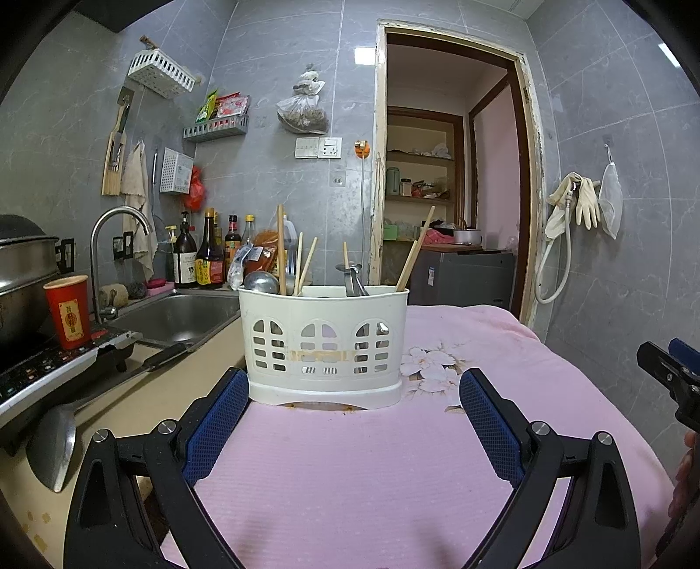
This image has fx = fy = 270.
Which is the closer of the two, the surface at (318, 72) or the white plastic utensil holder at (324, 346)?
white plastic utensil holder at (324, 346)
Please estimate how far the pink cloth at (350, 473) lies from the white plastic utensil holder at (324, 346). (Unit: inches) Just the number.
4.9
Taking 60 inches as the threshold, is the surface at (254, 236) beyond it from the camera?
no
please estimate depth for the metal ladle at (261, 282)
(Unit: inches) Just the number.
12.0
How far does the camera sit from the steel sink at (175, 313)? (Unit: inches) Just the number.
27.7
